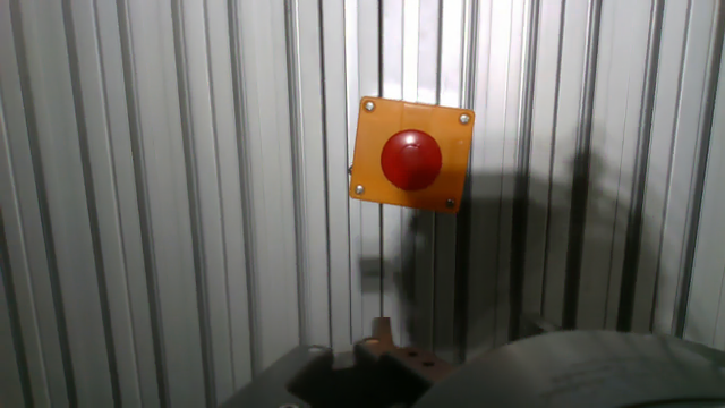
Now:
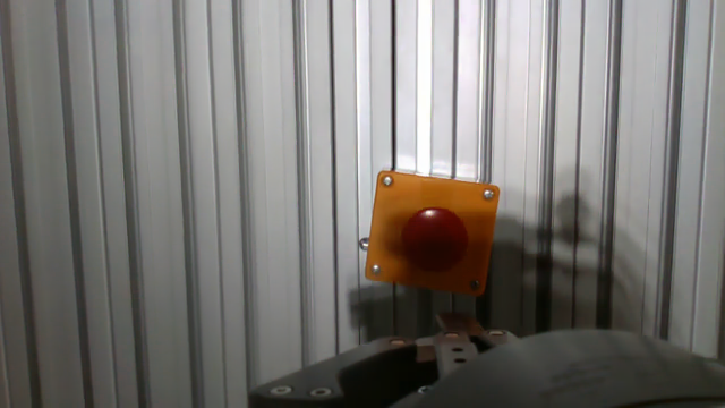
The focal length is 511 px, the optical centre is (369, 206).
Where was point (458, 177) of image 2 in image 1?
[440, 105]
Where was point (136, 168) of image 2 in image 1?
[137, 95]
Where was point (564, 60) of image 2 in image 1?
out of view
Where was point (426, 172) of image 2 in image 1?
[411, 101]
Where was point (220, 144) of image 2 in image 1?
[215, 72]
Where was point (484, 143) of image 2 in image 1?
[467, 72]
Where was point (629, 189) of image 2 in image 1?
[606, 118]
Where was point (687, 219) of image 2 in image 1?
[661, 147]
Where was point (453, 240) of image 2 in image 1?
[428, 161]
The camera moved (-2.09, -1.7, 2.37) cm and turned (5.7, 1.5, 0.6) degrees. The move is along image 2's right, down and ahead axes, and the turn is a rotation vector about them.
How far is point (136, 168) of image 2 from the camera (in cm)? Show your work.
In image 1: (137, 95)
Lens distortion: small
Without the rotation = (137, 95) rotated by (-5.7, -1.5, -0.6) degrees = (124, 149)
Disparity in y = 149 - 168 = -19 px
Pixels from centre = 149 - 206 = -57 px
Depth = (focal length * move down - pixels from centre * move ahead) / disparity = (511 * (-1.7) - (-57) * 2.37) / (-19) = (-868.7 - (-135.09)) / (-19) = -733.61 / (-19) = 38.6 cm
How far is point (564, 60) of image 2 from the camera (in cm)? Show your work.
In image 1: out of view, so can't triangulate
Depth by eye ~ 36.9 cm
